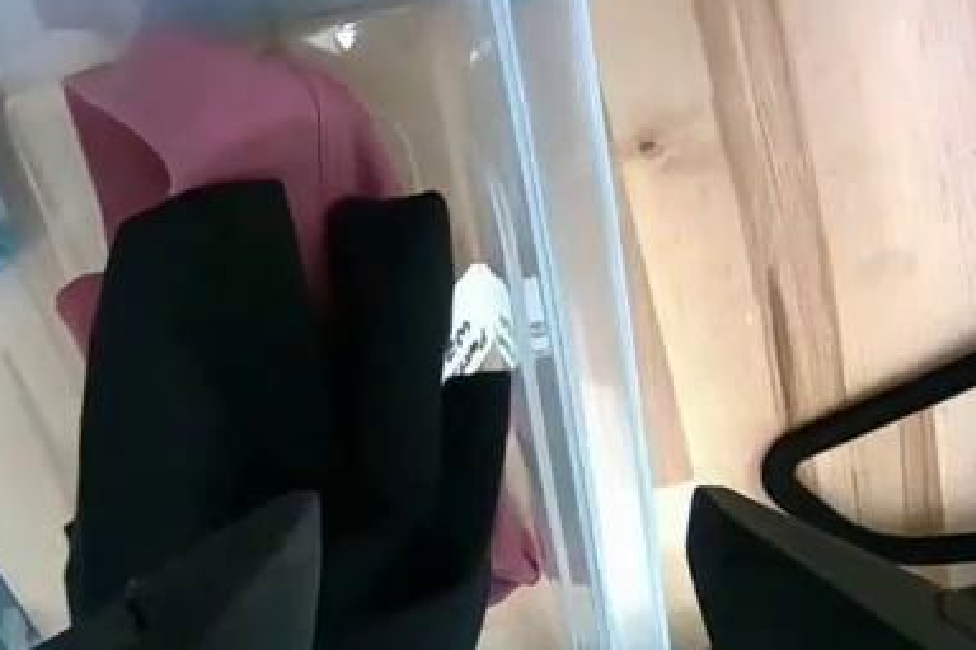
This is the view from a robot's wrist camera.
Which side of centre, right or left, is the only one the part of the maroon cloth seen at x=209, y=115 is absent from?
right
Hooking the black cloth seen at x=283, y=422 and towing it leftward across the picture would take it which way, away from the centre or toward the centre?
away from the centre
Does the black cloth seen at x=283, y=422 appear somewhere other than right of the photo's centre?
yes
